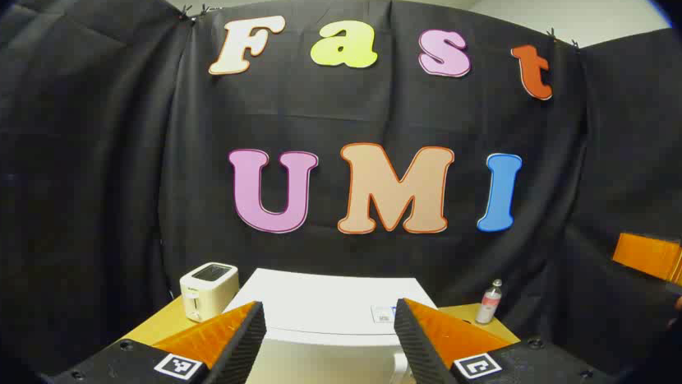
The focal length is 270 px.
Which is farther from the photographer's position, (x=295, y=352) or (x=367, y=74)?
(x=367, y=74)

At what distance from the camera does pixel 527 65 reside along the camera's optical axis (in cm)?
72.1

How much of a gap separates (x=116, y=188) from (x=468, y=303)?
129.9cm

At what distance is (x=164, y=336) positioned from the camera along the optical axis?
1.544ft

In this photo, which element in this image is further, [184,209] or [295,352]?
[184,209]

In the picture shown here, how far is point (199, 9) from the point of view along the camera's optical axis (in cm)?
88.2

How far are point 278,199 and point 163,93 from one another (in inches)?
27.13

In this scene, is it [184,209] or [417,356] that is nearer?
[417,356]

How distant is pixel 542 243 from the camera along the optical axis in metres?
0.763

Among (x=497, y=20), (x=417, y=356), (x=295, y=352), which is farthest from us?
(x=497, y=20)

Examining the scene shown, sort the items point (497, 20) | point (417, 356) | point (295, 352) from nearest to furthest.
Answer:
point (417, 356) < point (295, 352) < point (497, 20)

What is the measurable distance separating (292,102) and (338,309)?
2.293ft

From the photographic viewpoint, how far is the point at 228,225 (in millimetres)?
832

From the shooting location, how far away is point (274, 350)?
31.8 cm

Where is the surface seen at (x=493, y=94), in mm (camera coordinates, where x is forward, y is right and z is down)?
(767, 552, -388)

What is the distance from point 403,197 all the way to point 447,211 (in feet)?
0.515

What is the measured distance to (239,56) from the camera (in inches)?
32.08

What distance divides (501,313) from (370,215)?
0.721m

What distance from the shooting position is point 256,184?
817mm

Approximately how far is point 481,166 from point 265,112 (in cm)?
74.5

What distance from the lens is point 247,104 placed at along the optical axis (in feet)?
2.665

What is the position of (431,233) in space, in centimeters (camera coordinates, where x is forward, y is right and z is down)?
(79.8, 29.2, 15.0)

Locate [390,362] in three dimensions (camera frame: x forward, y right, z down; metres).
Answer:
(0.325, 0.081, 0.303)
